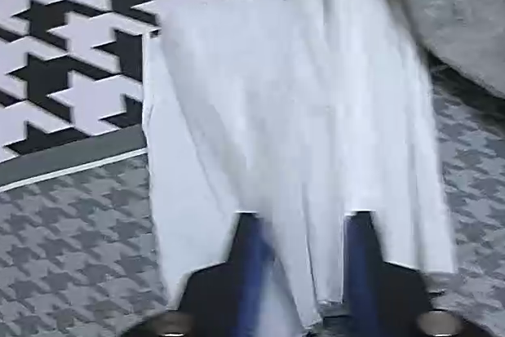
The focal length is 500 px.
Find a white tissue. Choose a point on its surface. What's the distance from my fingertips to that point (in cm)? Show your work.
Where the fingertips would meet: at (301, 228), depth ≈ 13.1 cm
White tissue: at (291, 102), depth ≈ 15.4 cm
Forward = object depth − fingertip depth = 15.4 − 13.1 = 2.3 cm
Right of the fingertips ≈ -0.3 cm
Down from the fingertips ≈ -3.3 cm
Straight-line distance = √(forward² + right² + down²) = √(2.3² + (-0.3)² + (-3.3)²) = 4.0 cm
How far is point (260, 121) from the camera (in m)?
0.151
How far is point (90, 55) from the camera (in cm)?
17.1
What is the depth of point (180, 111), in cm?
15.5
